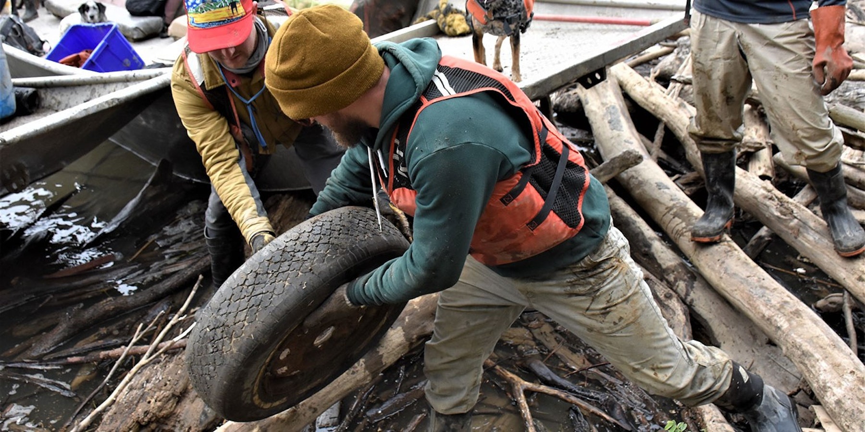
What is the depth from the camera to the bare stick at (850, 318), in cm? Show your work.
Edge pixels: (846, 290), (852, 351)
Real span across the line of sight ≈ 36.4 cm
Apparent span = √((852 − 846)² + (351 − 290)²) = 61 px
Focal length ≈ 620 px
Distance from the camera = focal length × real span ÷ apparent span = 620 × 36.4 ÷ 61 = 370.0 cm
